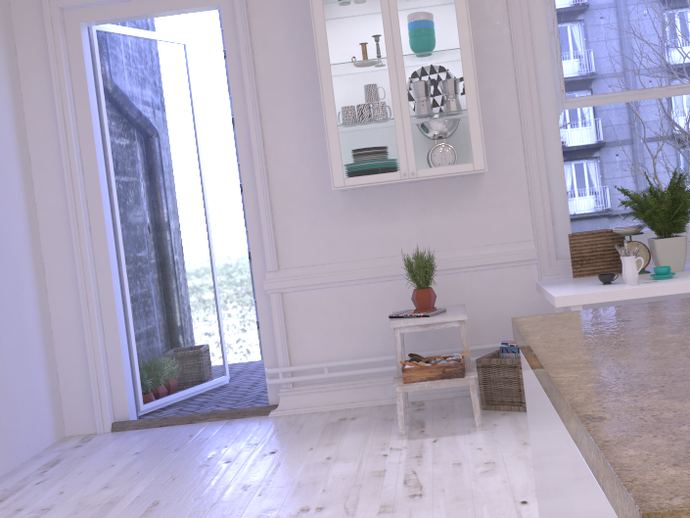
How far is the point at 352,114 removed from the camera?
179 inches

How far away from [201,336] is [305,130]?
69.6 inches

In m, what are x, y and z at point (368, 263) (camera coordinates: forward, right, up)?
(4.98, 0.14, -0.03)

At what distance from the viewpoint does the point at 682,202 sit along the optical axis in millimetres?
4173

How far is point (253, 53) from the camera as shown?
497cm

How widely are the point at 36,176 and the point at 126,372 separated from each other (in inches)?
49.6

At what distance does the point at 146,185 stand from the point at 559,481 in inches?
185

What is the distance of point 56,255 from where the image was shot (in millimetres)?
5169

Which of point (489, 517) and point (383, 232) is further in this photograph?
point (383, 232)

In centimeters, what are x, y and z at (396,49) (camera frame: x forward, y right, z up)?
(450, 27, 110)

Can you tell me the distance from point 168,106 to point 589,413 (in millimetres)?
5210

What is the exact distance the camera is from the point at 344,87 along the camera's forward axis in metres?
4.54

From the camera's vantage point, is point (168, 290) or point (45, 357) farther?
point (168, 290)

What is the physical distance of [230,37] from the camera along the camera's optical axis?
16.5 feet

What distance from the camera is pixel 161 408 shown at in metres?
5.68

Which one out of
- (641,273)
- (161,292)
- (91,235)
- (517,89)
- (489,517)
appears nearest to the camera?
(489,517)

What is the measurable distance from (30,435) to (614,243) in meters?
3.29

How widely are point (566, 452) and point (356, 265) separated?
386 cm

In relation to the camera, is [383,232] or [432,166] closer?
[432,166]

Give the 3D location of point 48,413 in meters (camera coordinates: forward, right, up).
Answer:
(5.05, -1.67, -0.87)

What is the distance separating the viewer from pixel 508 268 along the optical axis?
4.90 metres

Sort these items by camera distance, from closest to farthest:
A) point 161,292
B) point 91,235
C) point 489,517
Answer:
1. point 489,517
2. point 91,235
3. point 161,292

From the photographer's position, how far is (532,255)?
4.86 metres
